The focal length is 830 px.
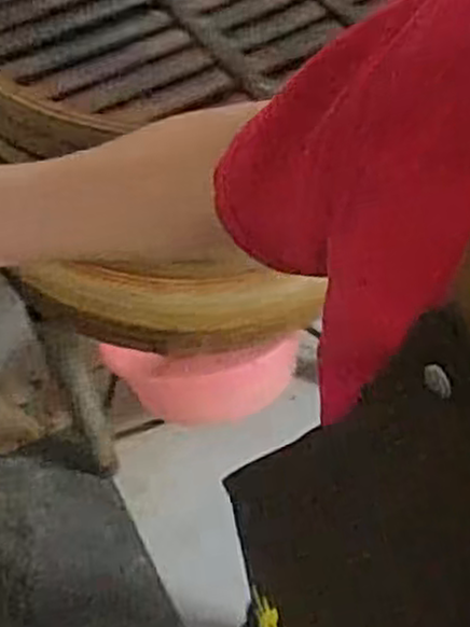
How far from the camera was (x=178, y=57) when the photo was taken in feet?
2.216

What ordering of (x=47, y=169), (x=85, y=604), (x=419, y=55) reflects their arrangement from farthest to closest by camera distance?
1. (x=85, y=604)
2. (x=47, y=169)
3. (x=419, y=55)

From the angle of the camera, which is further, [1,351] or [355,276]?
[1,351]

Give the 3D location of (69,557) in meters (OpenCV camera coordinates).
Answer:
(-0.262, 0.383, 1.395)

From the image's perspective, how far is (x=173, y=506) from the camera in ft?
4.477

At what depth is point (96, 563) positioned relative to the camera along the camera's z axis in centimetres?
139.5

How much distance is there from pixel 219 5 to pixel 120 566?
0.973 metres

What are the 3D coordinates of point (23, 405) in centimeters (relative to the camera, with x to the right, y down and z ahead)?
(-36.3, 15.4, 148.1)

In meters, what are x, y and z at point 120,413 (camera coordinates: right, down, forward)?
(-0.178, 0.152, 1.336)

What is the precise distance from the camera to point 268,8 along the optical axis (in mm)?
709

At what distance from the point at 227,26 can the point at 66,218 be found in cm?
26.3

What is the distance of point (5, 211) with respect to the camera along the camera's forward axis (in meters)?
0.535

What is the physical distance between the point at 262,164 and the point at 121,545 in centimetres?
112.2

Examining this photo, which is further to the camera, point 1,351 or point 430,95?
point 1,351

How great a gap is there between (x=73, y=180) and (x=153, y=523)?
960 mm

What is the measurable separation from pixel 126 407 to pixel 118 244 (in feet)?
2.597

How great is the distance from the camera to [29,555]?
1.387 metres

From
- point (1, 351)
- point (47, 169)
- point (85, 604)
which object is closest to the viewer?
point (47, 169)

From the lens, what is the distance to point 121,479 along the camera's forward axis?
1398mm

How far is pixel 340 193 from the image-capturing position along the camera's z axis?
34.3 cm

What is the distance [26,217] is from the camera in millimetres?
534

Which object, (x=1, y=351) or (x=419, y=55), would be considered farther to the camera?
(x=1, y=351)

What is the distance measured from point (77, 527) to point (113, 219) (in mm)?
964
